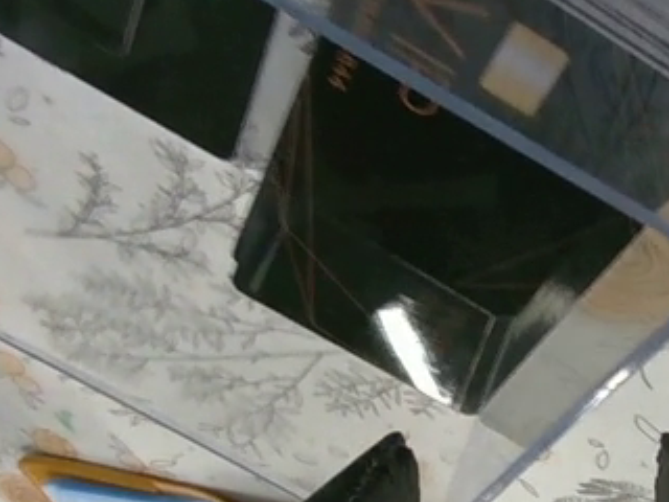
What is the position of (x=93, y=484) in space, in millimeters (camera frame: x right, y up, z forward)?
(-83, -83, 338)

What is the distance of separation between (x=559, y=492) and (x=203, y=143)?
12.9cm

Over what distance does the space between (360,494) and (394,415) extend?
0.444 feet

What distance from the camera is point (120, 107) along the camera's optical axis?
0.21 meters

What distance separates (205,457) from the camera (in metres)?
0.30

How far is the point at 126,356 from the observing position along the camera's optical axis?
281mm

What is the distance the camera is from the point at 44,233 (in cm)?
25.4

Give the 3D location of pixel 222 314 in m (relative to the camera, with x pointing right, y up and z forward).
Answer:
(-0.028, -0.017, 0.247)

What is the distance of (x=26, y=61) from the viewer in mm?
214

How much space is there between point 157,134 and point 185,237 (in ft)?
0.10

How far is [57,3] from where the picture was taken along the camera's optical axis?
7.82 inches

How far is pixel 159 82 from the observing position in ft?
0.66

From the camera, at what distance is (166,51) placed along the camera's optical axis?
0.637ft

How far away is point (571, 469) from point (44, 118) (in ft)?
0.50

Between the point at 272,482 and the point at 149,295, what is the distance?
82 mm

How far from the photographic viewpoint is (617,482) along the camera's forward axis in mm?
227

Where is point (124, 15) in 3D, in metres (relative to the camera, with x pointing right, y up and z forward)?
(-0.039, 0.045, 0.193)
